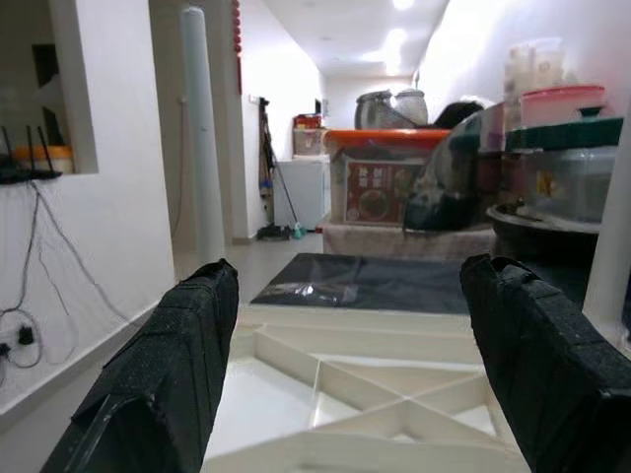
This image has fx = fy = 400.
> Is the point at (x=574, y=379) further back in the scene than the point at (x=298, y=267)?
no
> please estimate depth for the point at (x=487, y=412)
The point at (x=487, y=412) has a depth from the camera of 36.4 cm.
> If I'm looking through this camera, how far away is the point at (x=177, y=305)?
The estimated depth of the point at (x=177, y=305) from the camera is 8.0 cm.
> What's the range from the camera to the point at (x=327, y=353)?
The point at (x=327, y=353) lies at roughly 46.9 cm from the camera.
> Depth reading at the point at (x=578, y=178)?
Looking through the camera, the point at (x=578, y=178) is about 77.9 cm away.
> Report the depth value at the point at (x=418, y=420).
As far as I can tell, the point at (x=418, y=420) is 33.3 cm from the camera.
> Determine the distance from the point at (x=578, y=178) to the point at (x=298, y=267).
From the point at (x=578, y=178) to the point at (x=298, y=267) it is 57.0 cm.
